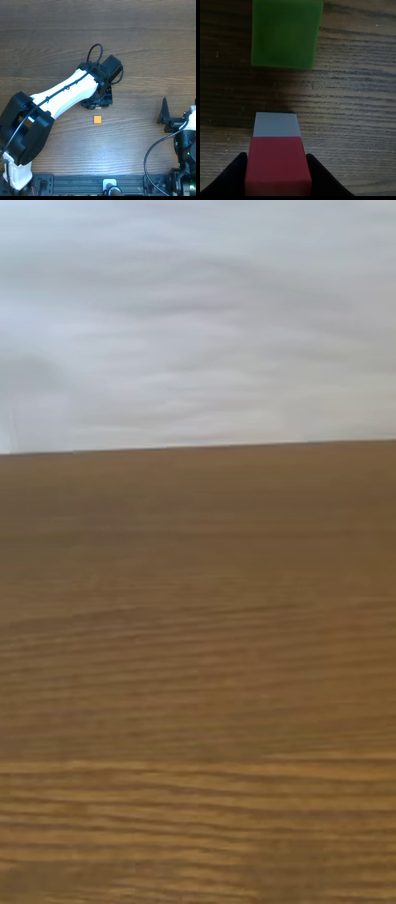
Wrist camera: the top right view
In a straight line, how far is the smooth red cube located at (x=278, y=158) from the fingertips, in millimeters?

The fingertips are 24 millimeters from the smooth red cube located at (x=278, y=158).

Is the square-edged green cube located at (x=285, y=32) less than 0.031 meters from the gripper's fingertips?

Nope.

